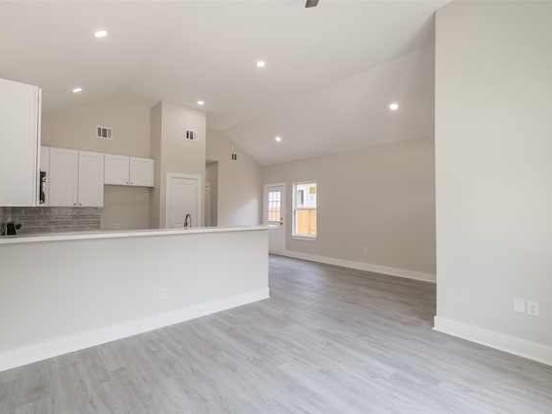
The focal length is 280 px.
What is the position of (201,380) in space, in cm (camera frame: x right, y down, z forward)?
(-55, 128, 207)

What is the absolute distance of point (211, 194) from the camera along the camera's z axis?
7711 mm

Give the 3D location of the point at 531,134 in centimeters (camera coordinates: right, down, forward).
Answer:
(224, -64, 246)

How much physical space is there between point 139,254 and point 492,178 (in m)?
3.56

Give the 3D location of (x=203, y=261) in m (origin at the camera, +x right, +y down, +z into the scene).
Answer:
(-0.88, 0.66, 3.39)

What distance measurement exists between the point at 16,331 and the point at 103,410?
1170 mm

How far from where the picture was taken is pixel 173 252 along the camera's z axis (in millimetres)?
3144

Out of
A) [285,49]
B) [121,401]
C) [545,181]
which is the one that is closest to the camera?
[121,401]

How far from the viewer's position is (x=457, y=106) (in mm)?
2877

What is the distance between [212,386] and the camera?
200 centimetres

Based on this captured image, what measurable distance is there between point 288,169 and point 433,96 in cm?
412

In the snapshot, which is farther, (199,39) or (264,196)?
(264,196)

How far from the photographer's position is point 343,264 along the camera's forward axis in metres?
6.43

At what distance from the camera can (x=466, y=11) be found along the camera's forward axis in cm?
281

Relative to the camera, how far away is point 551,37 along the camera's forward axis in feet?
7.77

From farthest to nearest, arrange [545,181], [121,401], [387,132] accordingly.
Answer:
[387,132]
[545,181]
[121,401]

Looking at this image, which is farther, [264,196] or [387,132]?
[264,196]

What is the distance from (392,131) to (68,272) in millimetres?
5408

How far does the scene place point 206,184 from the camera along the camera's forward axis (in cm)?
783

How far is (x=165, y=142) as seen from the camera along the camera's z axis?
5379 millimetres

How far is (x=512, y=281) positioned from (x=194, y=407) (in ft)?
9.28

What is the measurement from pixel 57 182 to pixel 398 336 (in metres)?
5.33
